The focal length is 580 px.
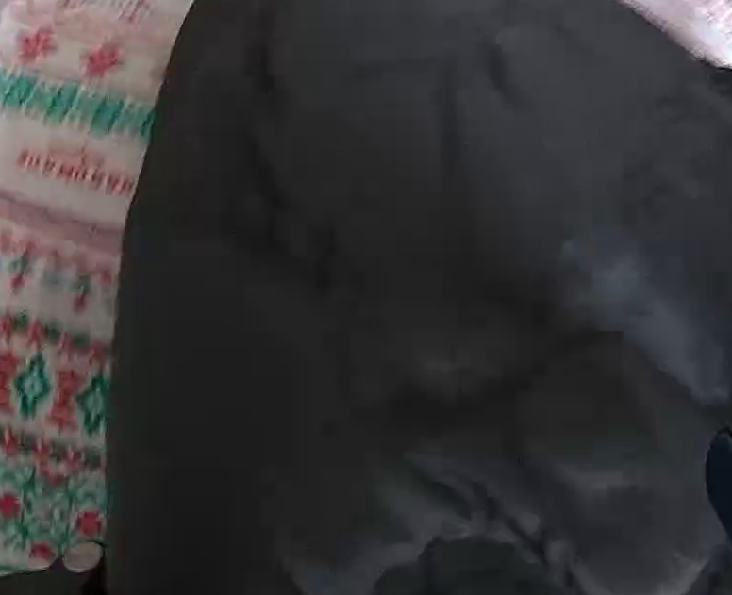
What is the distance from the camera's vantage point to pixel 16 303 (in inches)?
5.83

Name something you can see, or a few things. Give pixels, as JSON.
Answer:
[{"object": "black puffer jacket", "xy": [465, 287]}]

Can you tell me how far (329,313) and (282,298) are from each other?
1.2 centimetres

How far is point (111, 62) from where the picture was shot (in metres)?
0.192

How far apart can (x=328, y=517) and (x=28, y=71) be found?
18.2 centimetres

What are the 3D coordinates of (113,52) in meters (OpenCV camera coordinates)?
(-0.101, -0.091, 0.194)

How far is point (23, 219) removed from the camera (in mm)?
158

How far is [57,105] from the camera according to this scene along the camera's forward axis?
176 mm

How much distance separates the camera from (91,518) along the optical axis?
0.444 feet

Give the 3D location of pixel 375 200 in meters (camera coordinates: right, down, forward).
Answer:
(0.002, -0.027, 0.163)

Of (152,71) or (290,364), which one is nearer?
(290,364)

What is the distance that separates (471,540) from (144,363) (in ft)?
0.282

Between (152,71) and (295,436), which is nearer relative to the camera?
(295,436)

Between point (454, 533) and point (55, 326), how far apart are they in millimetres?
122

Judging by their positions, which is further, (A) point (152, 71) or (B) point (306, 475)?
(A) point (152, 71)

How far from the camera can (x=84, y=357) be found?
0.152m

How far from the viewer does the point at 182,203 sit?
0.148 metres

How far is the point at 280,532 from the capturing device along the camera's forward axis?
0.116 metres
